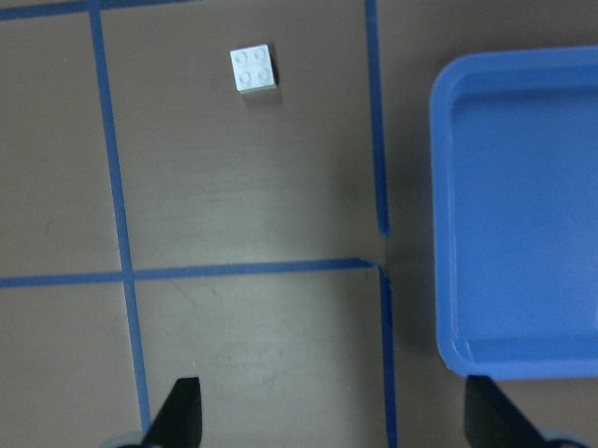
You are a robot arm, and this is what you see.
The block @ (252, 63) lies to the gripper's left.
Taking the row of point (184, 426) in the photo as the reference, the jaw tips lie above it.
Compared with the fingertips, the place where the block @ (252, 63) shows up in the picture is higher.
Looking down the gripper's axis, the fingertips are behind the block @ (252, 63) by 219 mm.
